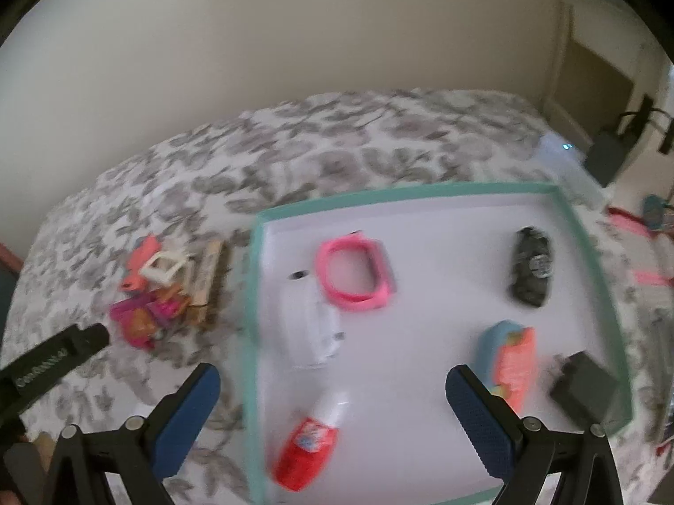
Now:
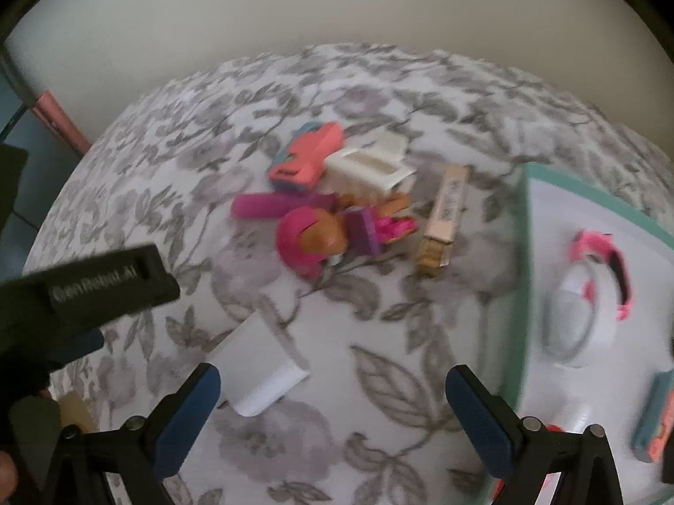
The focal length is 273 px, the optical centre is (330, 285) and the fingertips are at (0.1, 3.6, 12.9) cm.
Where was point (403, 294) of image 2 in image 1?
[196, 345]
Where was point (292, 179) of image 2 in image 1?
[129, 289]
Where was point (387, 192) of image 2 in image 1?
[166, 285]
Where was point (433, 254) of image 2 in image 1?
[195, 316]
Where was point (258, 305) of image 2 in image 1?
[132, 374]
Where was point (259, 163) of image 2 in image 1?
[121, 276]
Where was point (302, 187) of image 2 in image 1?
[137, 292]
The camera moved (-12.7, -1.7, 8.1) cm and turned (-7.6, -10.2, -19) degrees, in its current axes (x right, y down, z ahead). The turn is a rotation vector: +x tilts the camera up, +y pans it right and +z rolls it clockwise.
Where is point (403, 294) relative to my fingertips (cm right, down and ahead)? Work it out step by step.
Same point in image 1: (196, 345)
Lens distortion: too large to triangulate
Depth ≈ 15.4 cm
Right of the camera = (x - centre x) · depth / focal length = (403 - 330) · 15.4 / 273 = 4.1 cm
Down from the camera = (y - centre y) · depth / focal length = (294 - 285) · 15.4 / 273 = 0.5 cm
From the fingertips = (right, down, depth) - fingertips = (4.1, 0.5, 15.4) - (0.1, 3.6, 12.9) = (4.0, -3.1, 2.5) cm
Is that point where the fingertips would close? no
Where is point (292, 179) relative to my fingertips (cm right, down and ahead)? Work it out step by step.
Same point in image 1: (129, 289)
Lens distortion: too large to triangulate
Depth ≈ 17.7 cm
Right of the camera ≈ -2.6 cm
Down from the camera ≈ -7.3 cm
From the fingertips = (right, down, depth) - fingertips = (-2.6, -7.3, 17.7) - (0.1, 3.6, 12.9) = (-2.7, -10.9, 4.8) cm
Is that point where the fingertips would close? no
